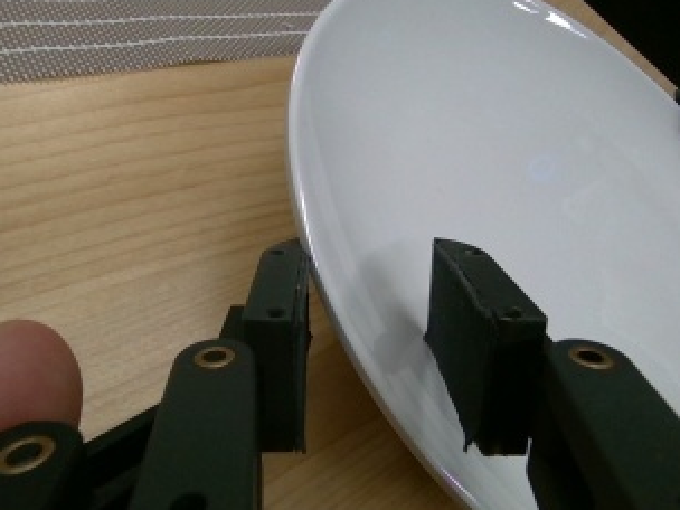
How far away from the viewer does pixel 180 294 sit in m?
0.130

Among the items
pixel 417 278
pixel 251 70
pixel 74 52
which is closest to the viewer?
pixel 417 278

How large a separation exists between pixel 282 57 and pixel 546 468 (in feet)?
0.595

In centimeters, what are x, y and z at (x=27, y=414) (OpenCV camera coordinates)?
(-4.0, 2.0, 6.1)

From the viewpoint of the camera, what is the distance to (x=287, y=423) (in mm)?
75

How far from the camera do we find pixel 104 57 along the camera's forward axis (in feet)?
0.535

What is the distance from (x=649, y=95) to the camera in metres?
0.206

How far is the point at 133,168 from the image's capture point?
144 millimetres

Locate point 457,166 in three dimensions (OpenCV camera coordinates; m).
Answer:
(0.041, -0.031, 0.171)

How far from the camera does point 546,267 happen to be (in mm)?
174

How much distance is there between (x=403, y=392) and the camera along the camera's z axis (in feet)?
0.300

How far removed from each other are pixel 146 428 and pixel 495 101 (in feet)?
0.557

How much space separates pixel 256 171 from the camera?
0.163 metres

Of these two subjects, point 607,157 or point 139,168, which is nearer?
point 139,168

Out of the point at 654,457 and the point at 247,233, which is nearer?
the point at 654,457

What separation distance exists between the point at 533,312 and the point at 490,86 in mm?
138

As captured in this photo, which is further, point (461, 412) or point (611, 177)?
point (611, 177)

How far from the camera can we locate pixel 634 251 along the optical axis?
0.624ft

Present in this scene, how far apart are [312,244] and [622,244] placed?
5.89 inches

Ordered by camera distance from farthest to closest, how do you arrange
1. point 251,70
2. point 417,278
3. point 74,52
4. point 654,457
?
point 251,70
point 74,52
point 417,278
point 654,457

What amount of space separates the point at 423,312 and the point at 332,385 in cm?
3.3

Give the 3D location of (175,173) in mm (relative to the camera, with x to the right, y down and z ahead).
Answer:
(-51, -25, 150)

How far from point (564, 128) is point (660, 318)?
8.2cm
